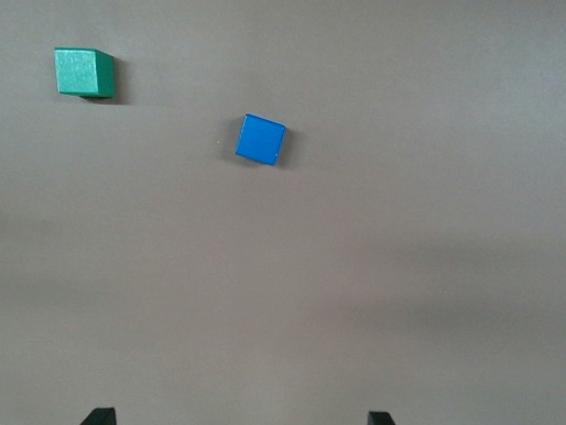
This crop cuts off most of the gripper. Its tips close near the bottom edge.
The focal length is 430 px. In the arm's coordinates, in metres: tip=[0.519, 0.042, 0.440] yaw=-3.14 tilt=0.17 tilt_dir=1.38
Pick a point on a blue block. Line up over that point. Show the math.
Blue block: at (261, 134)
Where the gripper would land: (274, 220)
Offset right in the image ≈ -0.013 m
Offset up in the image ≈ 0.112 m
Image right, in the arm's axes = (cos(yaw), sin(yaw)) = (cos(-3.14), sin(-3.14)) = (-1.000, -0.002)
Image up, in the arm's axes = (-sin(yaw), cos(yaw)) = (0.002, -1.000)
Move = offset right · image right + offset up · image up = -0.013 · (-1.000, -0.002) + 0.112 · (0.002, -1.000) = (0.013, -0.112) m
Goal = tip + move = (0.519, 0.042) + (0.013, -0.112) = (0.532, -0.070) m
Length of the move = √(0.013² + (-0.112)²) = 0.113 m
Already lined up (within 0.02 m)? 0.113 ≥ 0.02, so no
